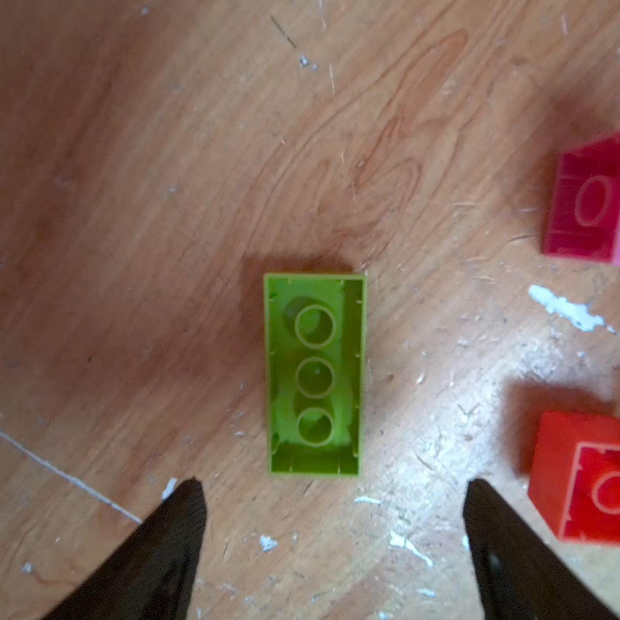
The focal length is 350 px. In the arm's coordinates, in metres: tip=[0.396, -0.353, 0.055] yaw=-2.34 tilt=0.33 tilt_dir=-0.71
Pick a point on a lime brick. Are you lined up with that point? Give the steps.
Lime brick: at (315, 373)
Where the gripper would land: (333, 448)
Gap right in the picture: about -0.007 m
Gap up in the picture: about 0.026 m
Picture right, in the arm's axes = (cos(yaw), sin(yaw)) = (cos(-2.34), sin(-2.34)) = (-0.696, -0.718)
Picture up, in the arm's axes = (-sin(yaw), cos(yaw)) = (0.718, -0.696)
Move = gap right * picture right + gap up * picture up = -0.007 * (-0.696, -0.718) + 0.026 * (0.718, -0.696) = (0.024, -0.013) m
Target = tip + move = (0.396, -0.353) + (0.024, -0.013) = (0.420, -0.366) m
Distance to move = sqrt(0.024^2 + (-0.013)^2) = 0.027 m
Lined up (within 0.02 m)? 0.027 >= 0.02, so no
